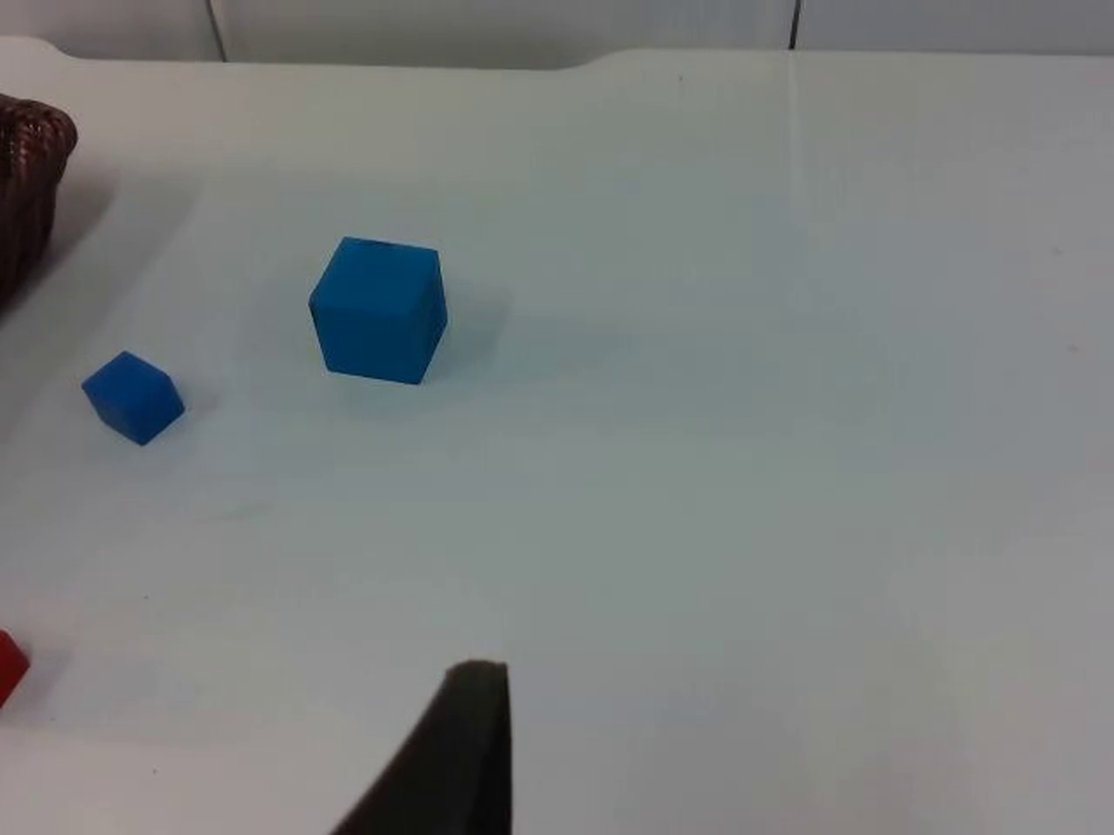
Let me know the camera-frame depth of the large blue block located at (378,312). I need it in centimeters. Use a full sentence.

The distance from the camera to the large blue block located at (378,312) is 49.6 cm.

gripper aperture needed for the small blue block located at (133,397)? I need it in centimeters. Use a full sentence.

Side to side, the width of the small blue block located at (133,397) is about 3.7 cm.

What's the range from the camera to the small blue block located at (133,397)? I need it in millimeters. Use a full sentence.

The small blue block located at (133,397) sits 496 mm from the camera.

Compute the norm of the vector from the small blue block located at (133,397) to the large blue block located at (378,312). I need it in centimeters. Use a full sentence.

Measured in 3D, the distance from the small blue block located at (133,397) to the large blue block located at (378,312) is 12.0 cm.

